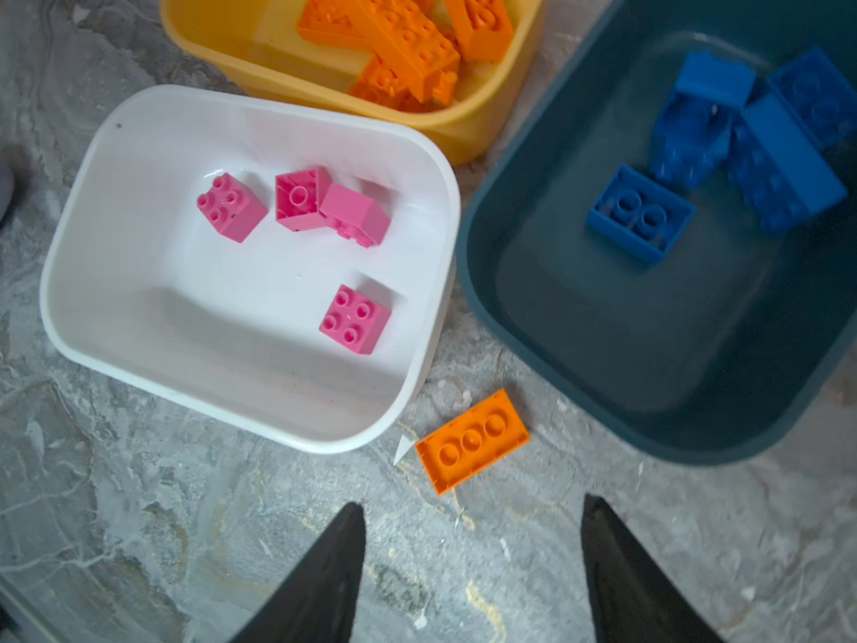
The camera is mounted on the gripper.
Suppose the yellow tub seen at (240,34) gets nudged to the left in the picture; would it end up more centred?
no
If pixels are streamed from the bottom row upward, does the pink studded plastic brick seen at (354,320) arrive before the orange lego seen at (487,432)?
no
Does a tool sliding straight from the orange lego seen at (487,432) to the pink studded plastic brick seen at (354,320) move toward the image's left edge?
yes
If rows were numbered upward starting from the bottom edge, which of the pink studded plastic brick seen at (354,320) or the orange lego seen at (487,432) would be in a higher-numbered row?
the pink studded plastic brick
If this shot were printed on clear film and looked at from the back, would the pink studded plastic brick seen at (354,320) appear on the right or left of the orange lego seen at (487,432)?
right
